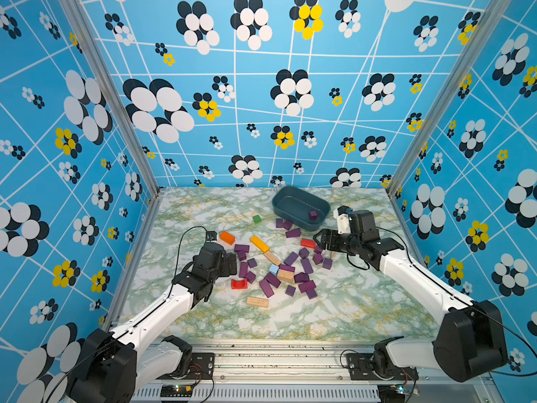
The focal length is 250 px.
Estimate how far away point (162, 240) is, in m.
1.048
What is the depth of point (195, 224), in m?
1.102
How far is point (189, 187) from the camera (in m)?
1.241
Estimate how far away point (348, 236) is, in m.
0.734
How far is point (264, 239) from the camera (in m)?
1.051
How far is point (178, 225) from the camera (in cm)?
109.7
